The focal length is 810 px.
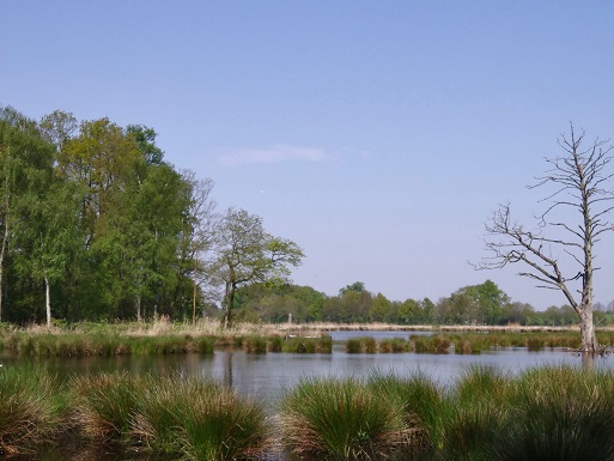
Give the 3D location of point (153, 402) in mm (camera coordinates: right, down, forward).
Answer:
(-1950, 2193, 10403)

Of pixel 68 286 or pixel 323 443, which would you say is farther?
pixel 68 286

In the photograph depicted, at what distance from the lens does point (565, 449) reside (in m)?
7.05

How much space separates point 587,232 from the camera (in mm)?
23603

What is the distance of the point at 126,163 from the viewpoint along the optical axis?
49593mm

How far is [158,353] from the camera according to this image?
31.4 metres

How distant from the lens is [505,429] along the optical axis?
790 cm

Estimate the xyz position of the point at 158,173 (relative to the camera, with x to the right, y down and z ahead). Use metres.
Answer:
(-8.58, -3.34, 46.79)

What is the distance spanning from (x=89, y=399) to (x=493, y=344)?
35.8 m

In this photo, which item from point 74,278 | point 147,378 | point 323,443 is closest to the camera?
point 323,443

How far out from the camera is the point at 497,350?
132ft

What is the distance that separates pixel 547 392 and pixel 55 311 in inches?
1577

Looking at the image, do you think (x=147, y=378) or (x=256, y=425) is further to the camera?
(x=147, y=378)

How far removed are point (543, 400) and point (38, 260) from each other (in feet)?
114

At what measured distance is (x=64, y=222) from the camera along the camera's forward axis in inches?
1597

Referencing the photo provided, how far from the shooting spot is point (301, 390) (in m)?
10.3

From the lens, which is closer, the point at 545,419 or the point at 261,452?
the point at 545,419

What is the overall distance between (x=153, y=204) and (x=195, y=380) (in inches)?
1443

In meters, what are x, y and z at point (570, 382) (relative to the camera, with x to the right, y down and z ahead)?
(3.29, 1.89, 10.07)

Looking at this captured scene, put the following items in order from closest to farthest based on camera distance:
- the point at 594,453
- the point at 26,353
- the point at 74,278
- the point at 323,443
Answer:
the point at 594,453, the point at 323,443, the point at 26,353, the point at 74,278

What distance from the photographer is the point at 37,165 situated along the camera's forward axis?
42.4 metres

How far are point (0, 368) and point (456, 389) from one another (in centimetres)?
815

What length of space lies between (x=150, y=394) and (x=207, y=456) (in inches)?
64.8
